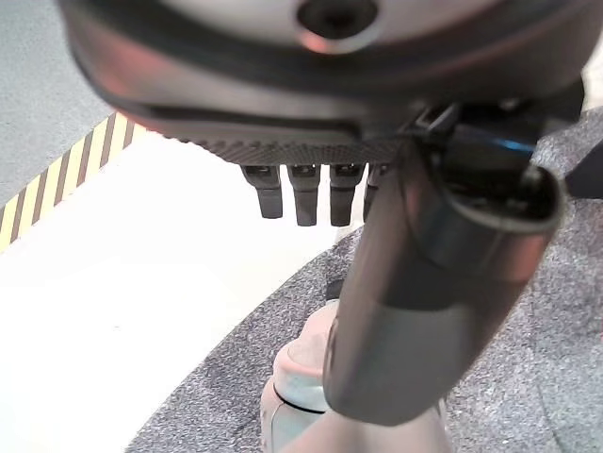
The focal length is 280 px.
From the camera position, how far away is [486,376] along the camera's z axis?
1.451 feet

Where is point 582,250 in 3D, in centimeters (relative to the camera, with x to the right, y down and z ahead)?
(41.9, 2.1, 44.8)

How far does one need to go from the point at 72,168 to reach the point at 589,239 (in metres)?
0.94

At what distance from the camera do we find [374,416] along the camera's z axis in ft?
0.28

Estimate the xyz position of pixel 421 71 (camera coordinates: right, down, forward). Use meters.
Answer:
(0.017, -0.027, 0.047)

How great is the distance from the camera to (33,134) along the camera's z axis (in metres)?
0.58

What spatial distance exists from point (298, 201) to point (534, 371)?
49.2cm

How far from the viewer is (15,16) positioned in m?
0.61

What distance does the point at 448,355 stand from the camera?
0.06 meters

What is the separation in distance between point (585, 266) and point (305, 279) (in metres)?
0.44

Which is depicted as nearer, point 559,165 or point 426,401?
point 426,401

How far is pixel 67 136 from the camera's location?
1.901ft

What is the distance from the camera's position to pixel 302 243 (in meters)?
0.49

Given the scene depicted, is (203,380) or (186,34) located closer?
(186,34)

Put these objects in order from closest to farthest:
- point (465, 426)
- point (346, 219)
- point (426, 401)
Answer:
point (426, 401) < point (346, 219) < point (465, 426)

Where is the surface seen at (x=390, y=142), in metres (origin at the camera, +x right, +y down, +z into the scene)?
(0.016, -0.020, 0.061)

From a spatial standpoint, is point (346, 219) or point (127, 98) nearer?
point (127, 98)

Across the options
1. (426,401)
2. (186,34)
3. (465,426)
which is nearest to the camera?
(186,34)

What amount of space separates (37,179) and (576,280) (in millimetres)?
996

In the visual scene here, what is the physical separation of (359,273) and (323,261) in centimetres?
42.2

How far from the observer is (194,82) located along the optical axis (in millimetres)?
51

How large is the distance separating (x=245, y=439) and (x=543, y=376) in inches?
18.98

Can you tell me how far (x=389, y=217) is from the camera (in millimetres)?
53
